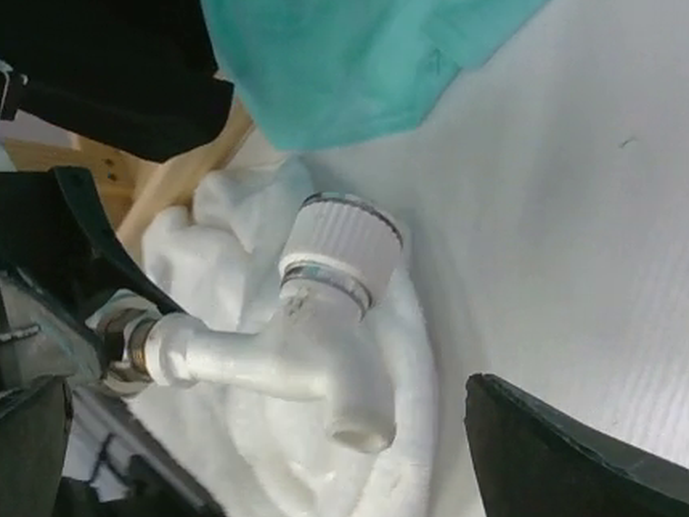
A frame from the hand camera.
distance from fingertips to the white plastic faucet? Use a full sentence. Right now, the white plastic faucet is 53 mm from the gripper tips.
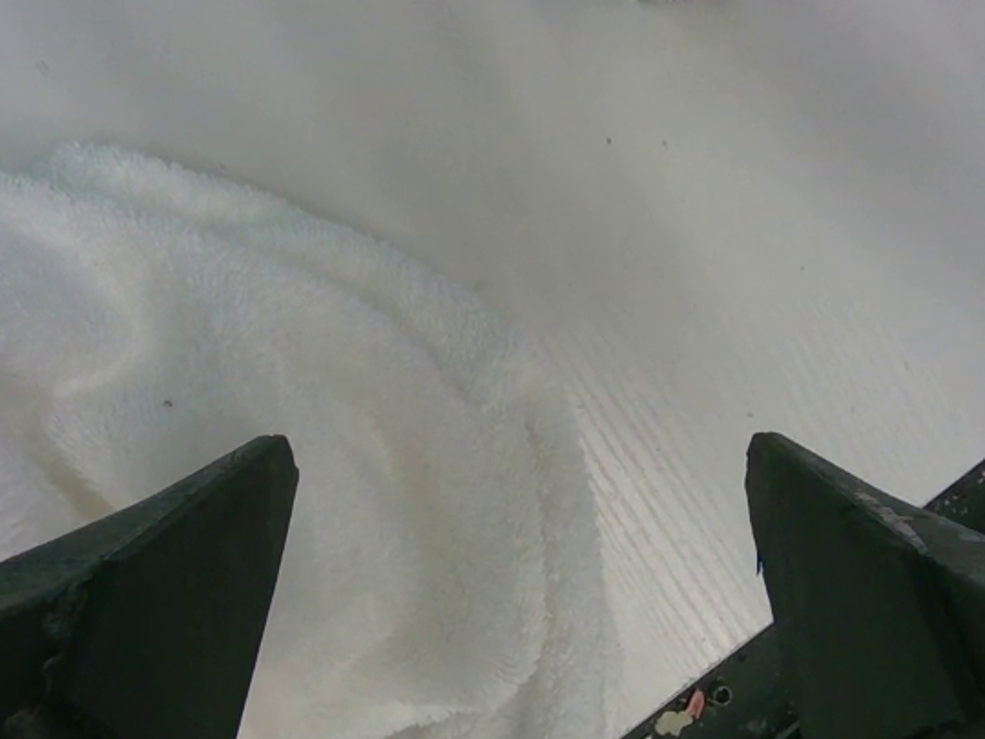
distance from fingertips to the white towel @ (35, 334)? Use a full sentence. Right now, the white towel is 105 mm from the gripper tips.
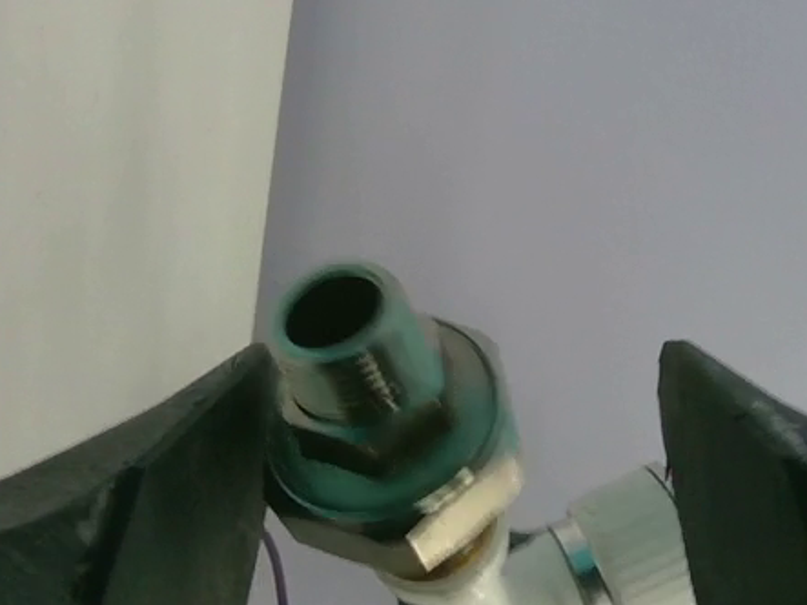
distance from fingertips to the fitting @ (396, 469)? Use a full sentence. Right now, the fitting @ (396, 469) is 43 mm from the gripper tips.
